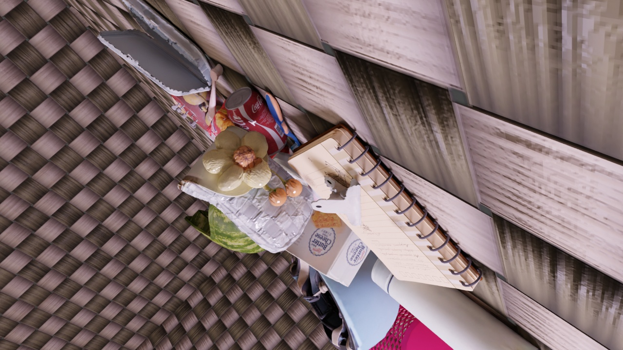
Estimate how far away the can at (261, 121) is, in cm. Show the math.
Edge pixels: (232, 93), (282, 150)
Physical span ≈ 10.8 cm
Apparent span = √((282 - 232)² + (150 - 93)²) = 76 px
Focal length ≈ 450 px
Distance from the camera = focal length · physical span / apparent span = 450 · 10.8 / 76 = 63.9 cm
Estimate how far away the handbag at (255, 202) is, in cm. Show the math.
Edge pixels: (200, 156), (304, 229)
Physical span ≈ 16.9 cm
Apparent span = √((304 - 200)² + (229 - 156)²) = 127 px
Distance from the camera = focal length · physical span / apparent span = 450 · 16.9 / 127 = 59.9 cm
